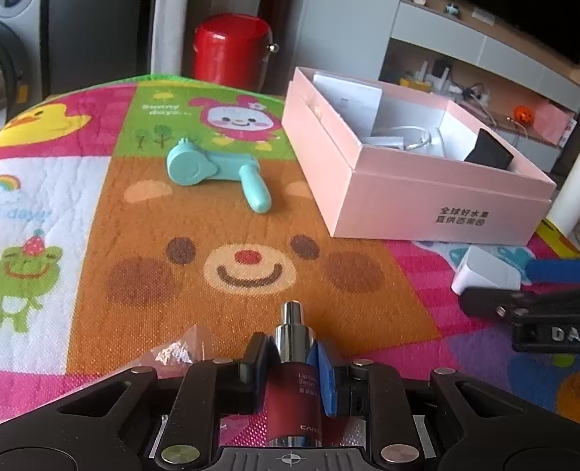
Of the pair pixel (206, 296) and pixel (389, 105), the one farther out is pixel (389, 105).
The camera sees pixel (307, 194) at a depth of 0.288 m.
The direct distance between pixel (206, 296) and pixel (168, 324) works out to 0.027 m.
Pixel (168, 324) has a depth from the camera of 0.170 m.
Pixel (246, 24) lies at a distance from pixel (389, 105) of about 0.922 m.
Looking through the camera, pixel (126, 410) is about 0.069 m away.
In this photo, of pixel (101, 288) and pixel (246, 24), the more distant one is pixel (246, 24).
